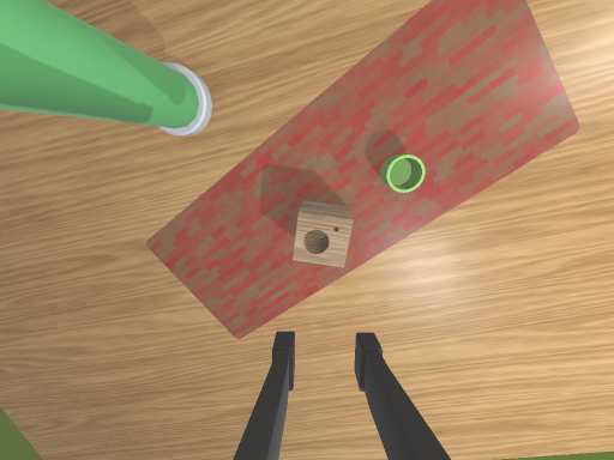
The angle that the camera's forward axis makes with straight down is 18 degrees.
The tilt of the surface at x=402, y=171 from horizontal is 1 degree.
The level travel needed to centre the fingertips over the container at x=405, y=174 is 5.2 inches.
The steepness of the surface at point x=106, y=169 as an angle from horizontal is 0 degrees.
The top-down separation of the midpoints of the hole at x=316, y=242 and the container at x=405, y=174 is 5.6 inches.
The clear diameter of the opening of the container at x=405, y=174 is 1.6 inches.
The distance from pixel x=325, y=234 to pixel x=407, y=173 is 5.9 inches.
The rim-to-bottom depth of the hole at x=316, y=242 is 2.3 inches.
